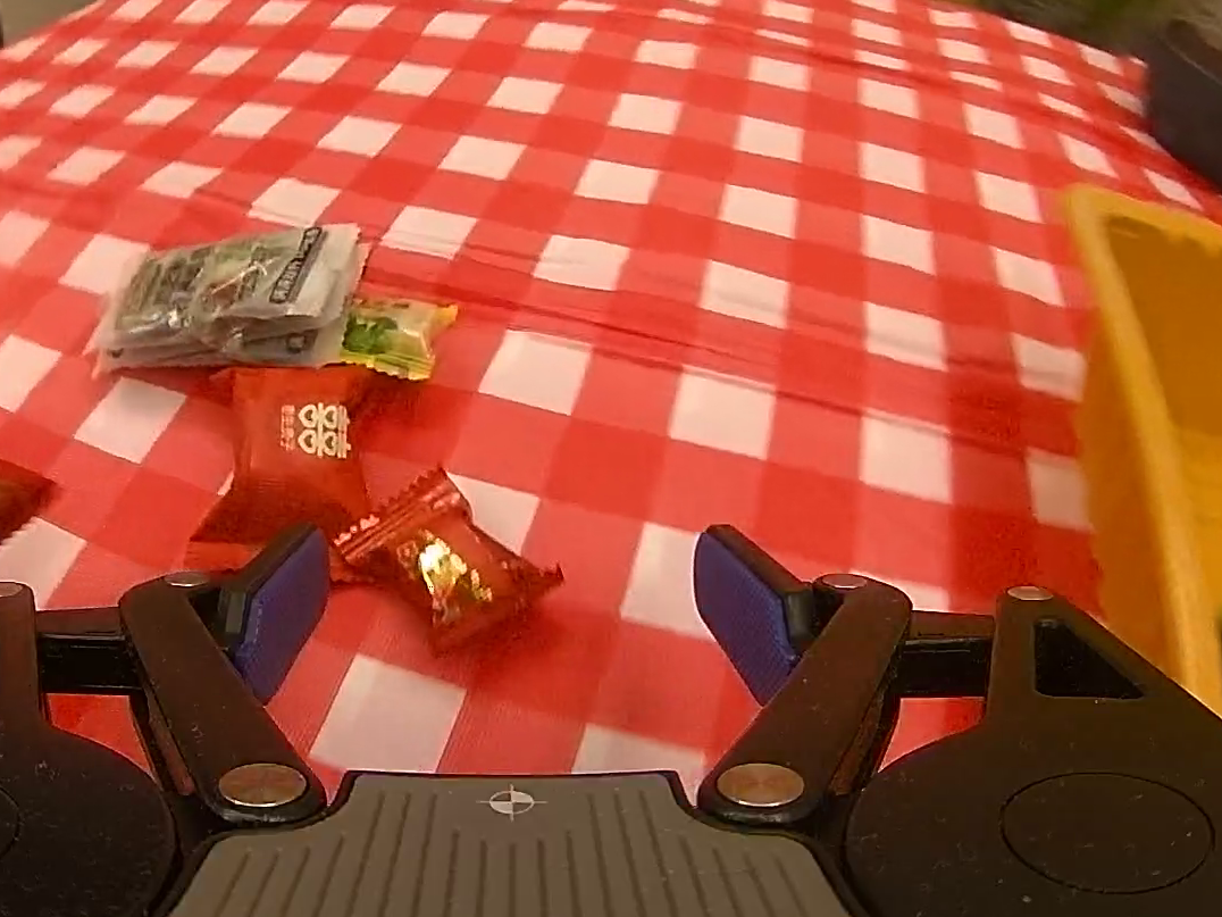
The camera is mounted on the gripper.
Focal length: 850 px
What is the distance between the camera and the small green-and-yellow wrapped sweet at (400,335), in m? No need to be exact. Its depth is about 0.24 m.
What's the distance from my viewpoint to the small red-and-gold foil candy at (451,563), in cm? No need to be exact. 18 cm or so.
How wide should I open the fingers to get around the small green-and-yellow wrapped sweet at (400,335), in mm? My estimate is 26 mm.
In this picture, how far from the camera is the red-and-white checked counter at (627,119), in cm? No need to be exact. The depth is 35 cm.
